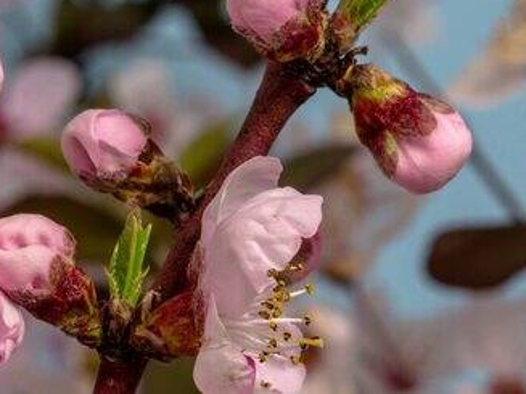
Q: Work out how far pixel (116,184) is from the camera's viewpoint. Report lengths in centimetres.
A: 28.6
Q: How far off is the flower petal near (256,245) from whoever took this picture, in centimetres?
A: 26.4
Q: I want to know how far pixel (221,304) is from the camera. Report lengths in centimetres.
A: 26.8
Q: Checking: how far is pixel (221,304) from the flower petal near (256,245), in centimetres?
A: 0.8
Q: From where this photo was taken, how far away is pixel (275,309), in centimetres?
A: 28.0
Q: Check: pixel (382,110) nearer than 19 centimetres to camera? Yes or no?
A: no
